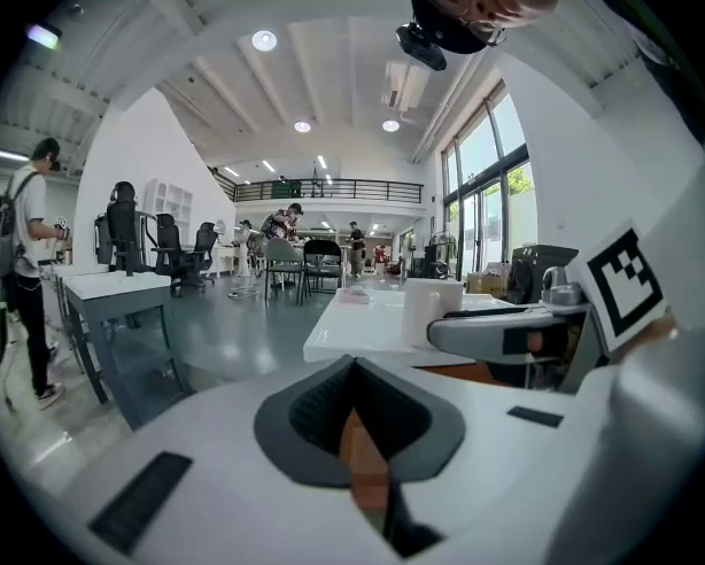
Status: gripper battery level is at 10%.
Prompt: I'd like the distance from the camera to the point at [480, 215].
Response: 3.19 m.

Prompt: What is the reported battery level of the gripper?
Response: The reported battery level of the gripper is 10%.

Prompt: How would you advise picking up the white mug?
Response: Grip it gently and keep upright

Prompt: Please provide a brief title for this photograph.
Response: Gripper View of a Bright Workshop

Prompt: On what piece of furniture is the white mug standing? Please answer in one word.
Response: Table

